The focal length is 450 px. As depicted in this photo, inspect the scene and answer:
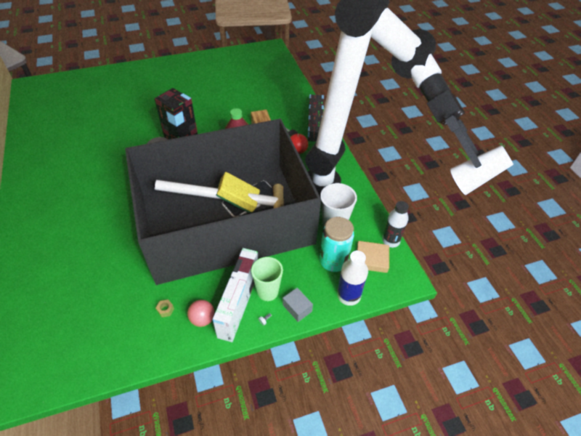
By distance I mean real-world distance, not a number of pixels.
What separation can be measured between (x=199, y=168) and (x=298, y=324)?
1.662 ft

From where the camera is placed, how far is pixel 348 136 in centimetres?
265.6

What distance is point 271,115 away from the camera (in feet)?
4.80

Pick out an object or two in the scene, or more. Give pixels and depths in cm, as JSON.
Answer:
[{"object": "box", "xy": [235, 296], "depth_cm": 93.5}, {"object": "bottle", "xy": [352, 279], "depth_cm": 94.7}, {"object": "cup", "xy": [338, 200], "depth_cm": 116.0}]

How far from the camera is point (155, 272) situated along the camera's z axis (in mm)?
1014

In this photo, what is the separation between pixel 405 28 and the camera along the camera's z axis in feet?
3.04

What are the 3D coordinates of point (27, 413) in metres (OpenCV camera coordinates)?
(-0.506, 0.377, 0.865)

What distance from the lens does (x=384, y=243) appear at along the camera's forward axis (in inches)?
44.90

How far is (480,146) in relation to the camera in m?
2.62

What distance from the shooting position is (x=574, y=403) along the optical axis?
169.6 centimetres

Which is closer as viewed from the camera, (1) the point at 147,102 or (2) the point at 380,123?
(1) the point at 147,102

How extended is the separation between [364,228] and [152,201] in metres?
0.57

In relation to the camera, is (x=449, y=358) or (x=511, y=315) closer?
(x=449, y=358)

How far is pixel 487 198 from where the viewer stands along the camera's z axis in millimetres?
2361

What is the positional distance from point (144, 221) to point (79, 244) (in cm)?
18.1

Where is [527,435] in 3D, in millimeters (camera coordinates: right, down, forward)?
(855, 785, 1621)

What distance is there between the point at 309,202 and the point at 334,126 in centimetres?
19.6

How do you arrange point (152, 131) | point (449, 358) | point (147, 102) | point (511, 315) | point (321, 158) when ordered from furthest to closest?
point (511, 315)
point (449, 358)
point (147, 102)
point (152, 131)
point (321, 158)
